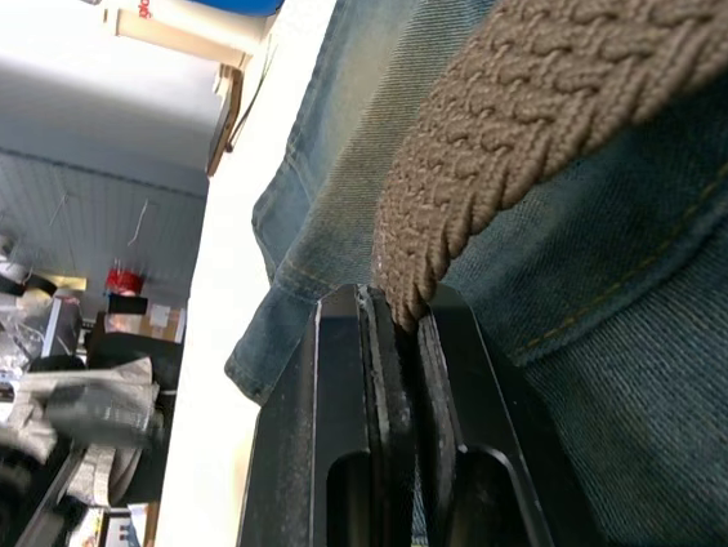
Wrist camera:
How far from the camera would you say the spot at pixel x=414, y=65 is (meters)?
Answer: 0.173 meters
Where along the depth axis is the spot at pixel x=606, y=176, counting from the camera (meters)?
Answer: 0.088 meters
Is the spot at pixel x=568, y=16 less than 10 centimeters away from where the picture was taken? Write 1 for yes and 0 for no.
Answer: 1
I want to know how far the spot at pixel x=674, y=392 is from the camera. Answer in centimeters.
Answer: 7.8 centimeters
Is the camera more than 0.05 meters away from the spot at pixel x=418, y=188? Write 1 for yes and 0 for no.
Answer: 1
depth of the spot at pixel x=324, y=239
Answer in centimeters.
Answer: 19.9 centimeters
